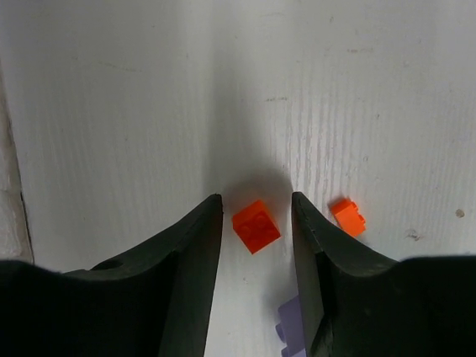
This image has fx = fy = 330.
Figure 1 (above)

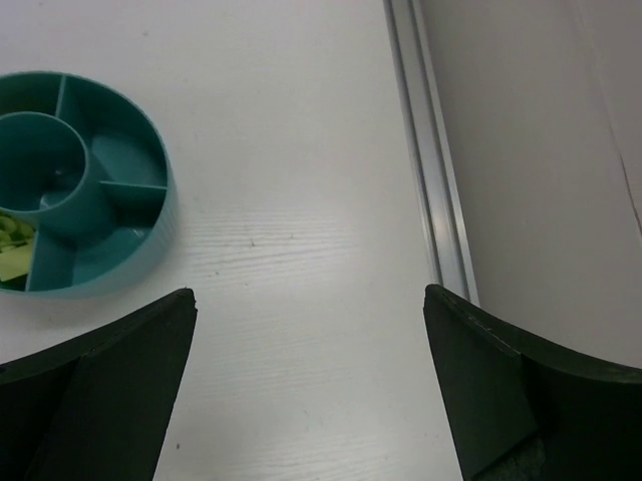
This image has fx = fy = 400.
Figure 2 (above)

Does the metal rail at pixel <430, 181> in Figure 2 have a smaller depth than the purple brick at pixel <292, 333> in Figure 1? no
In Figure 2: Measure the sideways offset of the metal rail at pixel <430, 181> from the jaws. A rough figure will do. right: 12 cm
